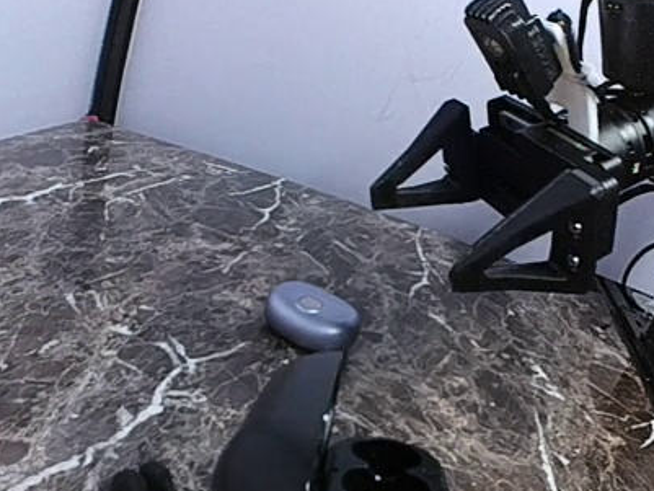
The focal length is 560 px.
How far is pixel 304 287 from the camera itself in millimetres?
366

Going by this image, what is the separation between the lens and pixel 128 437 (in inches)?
9.32

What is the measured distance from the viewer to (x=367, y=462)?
95mm

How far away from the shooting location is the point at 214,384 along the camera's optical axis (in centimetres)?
29.0

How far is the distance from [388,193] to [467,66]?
398 mm

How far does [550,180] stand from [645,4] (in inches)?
4.67

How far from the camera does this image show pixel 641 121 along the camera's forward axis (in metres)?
0.29

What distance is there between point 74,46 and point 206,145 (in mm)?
236

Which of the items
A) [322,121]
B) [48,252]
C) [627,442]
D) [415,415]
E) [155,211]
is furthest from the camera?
[322,121]

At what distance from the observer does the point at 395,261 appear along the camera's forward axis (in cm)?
52.4

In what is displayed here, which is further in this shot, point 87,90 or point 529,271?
point 87,90

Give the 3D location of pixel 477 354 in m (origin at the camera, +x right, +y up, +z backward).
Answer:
(0.111, -0.080, -0.400)

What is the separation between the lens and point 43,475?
201 mm

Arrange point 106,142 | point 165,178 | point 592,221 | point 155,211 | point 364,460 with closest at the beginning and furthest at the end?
point 364,460, point 592,221, point 155,211, point 165,178, point 106,142

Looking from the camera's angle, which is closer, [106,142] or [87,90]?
[106,142]

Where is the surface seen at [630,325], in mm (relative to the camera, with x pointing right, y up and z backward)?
(317, -79, -522)

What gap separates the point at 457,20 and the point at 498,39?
0.44 meters

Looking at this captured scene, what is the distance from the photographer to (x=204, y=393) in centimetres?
28.1

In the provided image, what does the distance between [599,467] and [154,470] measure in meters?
0.26

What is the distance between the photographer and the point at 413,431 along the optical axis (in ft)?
0.98

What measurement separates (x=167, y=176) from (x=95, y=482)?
1.336ft

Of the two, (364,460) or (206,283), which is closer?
(364,460)

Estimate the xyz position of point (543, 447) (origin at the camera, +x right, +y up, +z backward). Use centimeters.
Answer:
(13.3, -12.3, -31.0)
